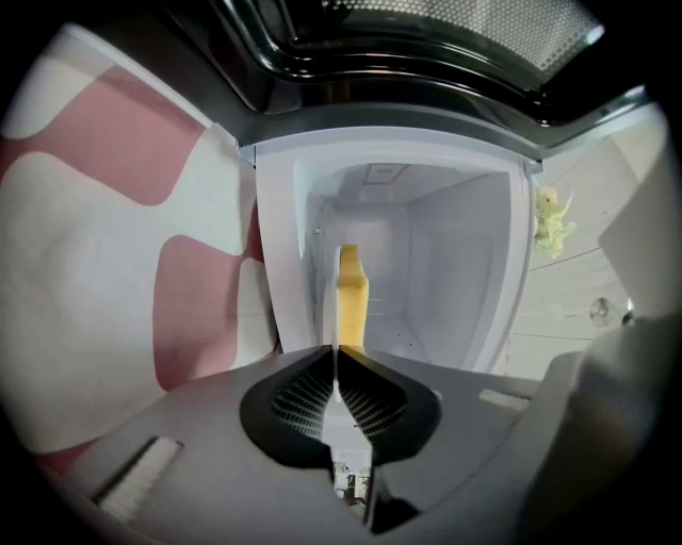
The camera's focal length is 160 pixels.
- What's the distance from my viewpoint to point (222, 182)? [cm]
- about 8.7 centimetres
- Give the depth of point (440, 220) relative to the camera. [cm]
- about 21.3 centimetres
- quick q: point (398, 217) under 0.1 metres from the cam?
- nope
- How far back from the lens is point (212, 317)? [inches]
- about 3.2 inches
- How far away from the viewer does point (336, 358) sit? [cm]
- about 10.5 centimetres
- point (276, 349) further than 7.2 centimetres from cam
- yep
